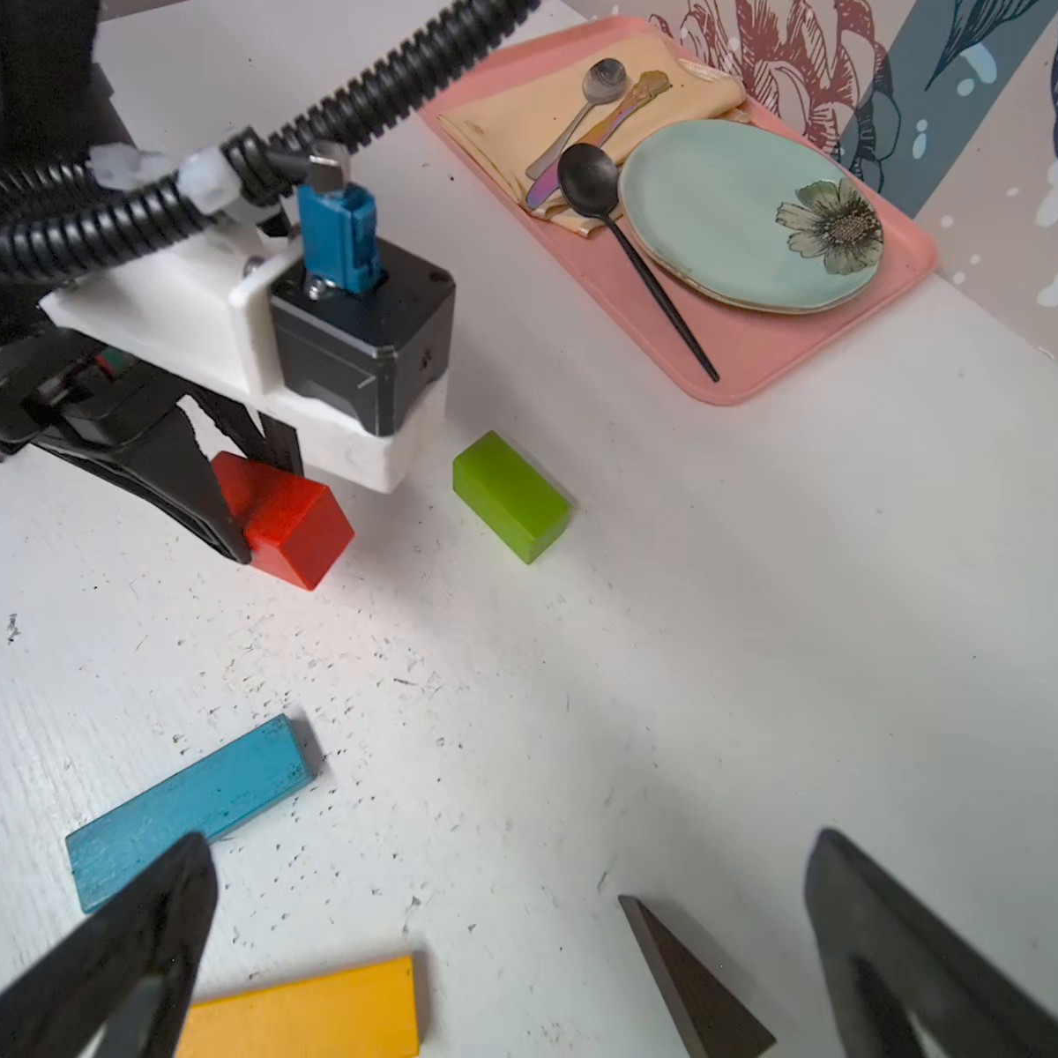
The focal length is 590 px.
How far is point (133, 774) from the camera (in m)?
0.26
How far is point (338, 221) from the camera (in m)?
0.11
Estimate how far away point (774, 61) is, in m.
0.51
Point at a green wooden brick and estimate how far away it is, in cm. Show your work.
Pixel: (509, 494)
Edges: (466, 448), (556, 540)
Size in the image = √((556 - 466)² + (540 - 448)²) = 129 px
Physical size ≈ 6.6 cm
Distance from the camera = focal length · physical size / size in the image = 590 · 6.6 / 129 = 30.2 cm
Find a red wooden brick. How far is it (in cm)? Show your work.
Pixel: (284, 517)
Edges: (257, 569), (291, 474)
Size in the image = √((291 - 257)² + (569 - 474)²) = 101 px
Physical size ≈ 3.6 cm
Distance from the camera = focal length · physical size / size in the image = 590 · 3.6 / 101 = 21.0 cm
